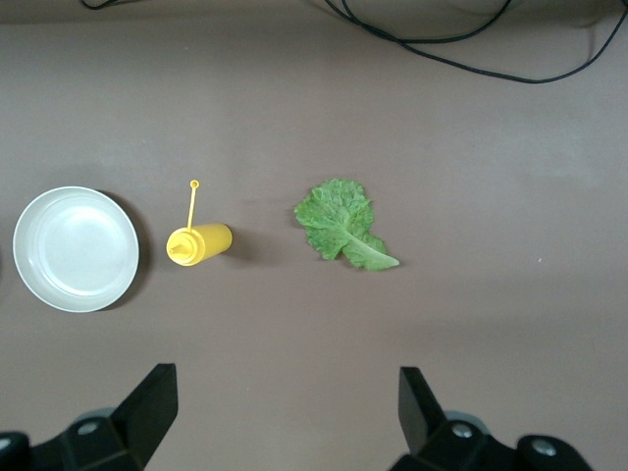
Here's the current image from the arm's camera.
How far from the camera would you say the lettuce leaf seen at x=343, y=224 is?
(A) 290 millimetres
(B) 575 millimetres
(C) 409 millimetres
B

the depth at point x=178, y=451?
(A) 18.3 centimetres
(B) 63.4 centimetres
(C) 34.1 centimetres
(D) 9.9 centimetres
B

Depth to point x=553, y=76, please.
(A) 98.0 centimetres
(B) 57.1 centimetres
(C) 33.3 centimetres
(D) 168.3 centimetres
B

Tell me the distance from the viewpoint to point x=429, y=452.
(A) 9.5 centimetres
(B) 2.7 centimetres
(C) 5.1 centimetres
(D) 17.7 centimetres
A

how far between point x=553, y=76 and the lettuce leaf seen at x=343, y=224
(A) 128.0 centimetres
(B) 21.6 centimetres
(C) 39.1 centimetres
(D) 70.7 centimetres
C

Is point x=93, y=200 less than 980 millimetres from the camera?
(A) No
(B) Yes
B

